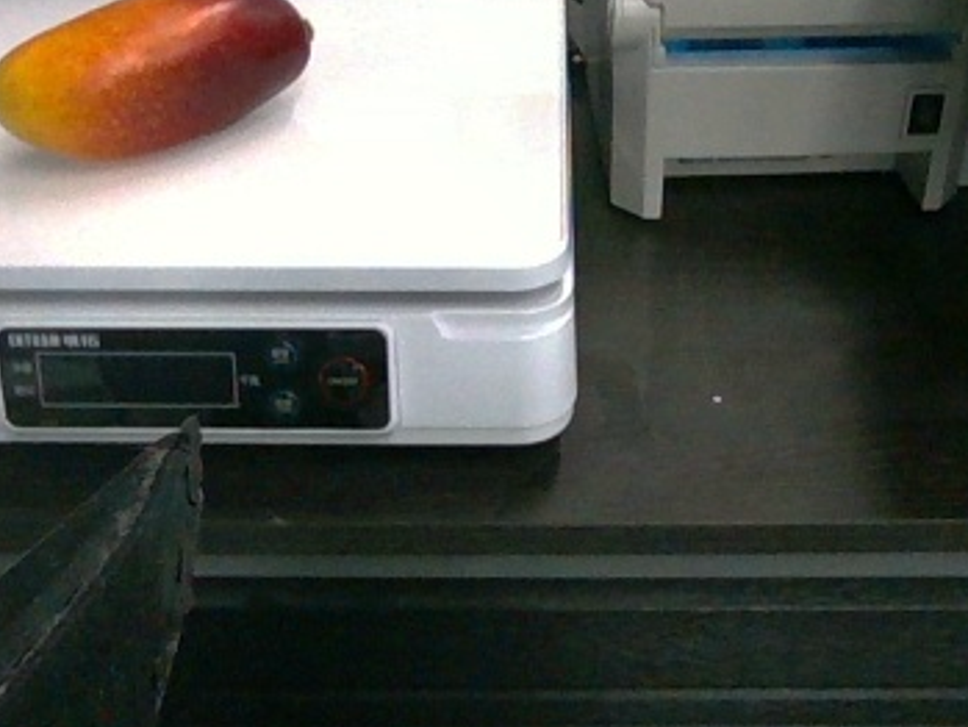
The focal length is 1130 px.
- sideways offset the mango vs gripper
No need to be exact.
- 155 millimeters to the left
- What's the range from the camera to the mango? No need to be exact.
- 403 millimeters
